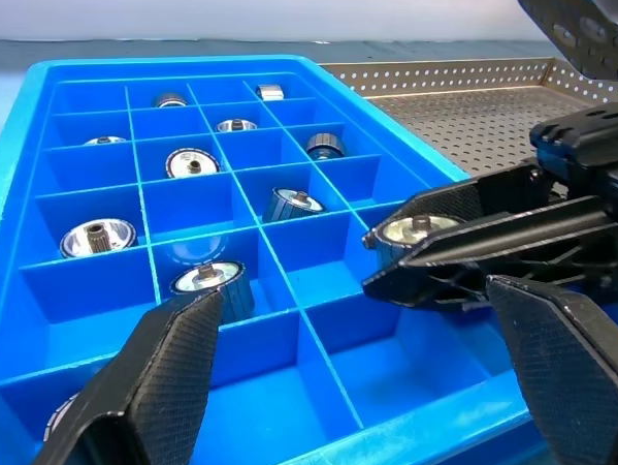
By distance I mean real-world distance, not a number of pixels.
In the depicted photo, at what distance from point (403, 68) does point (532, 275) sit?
45.9cm

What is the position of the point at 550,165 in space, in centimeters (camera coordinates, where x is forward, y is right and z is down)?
(15.4, 9.3, -2.6)

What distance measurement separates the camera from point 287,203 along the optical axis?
0.749 ft

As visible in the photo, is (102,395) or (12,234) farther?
(12,234)

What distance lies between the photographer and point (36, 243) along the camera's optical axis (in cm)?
18.7

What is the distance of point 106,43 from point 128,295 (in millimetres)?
515

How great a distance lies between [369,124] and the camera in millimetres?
279

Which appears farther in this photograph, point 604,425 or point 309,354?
point 309,354

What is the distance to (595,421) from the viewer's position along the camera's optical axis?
6.4 centimetres

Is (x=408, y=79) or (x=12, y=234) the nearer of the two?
(x=12, y=234)

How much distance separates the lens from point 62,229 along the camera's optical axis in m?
0.21

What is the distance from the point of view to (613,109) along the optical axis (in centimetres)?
14.8

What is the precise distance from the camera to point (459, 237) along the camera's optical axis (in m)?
0.13

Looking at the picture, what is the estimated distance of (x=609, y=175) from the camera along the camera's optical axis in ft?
0.41

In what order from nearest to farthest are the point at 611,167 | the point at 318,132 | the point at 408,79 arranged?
the point at 611,167 → the point at 318,132 → the point at 408,79

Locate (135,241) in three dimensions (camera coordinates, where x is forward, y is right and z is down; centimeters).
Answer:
(20.4, -8.6, 0.5)

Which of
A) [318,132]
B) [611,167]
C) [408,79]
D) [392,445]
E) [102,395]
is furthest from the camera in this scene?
[408,79]

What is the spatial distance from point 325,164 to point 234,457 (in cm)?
17.6

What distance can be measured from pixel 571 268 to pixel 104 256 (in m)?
0.17

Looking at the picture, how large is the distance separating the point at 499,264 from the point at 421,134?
1.113 ft

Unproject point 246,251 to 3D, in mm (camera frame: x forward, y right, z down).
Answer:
(205, -31, 10)

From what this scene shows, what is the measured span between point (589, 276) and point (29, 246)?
215 mm

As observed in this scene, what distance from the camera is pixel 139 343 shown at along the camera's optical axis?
7.1cm
